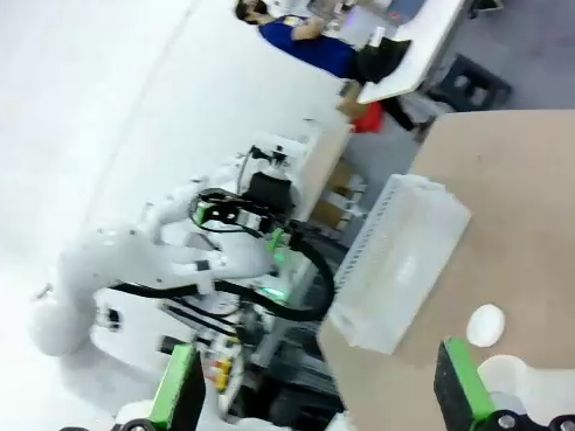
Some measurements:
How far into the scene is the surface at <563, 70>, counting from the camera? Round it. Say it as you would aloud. six feet
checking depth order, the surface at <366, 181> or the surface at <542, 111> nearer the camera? the surface at <542, 111>
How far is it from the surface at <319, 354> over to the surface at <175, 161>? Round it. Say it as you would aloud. nine feet
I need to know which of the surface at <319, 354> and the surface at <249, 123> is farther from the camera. the surface at <249, 123>
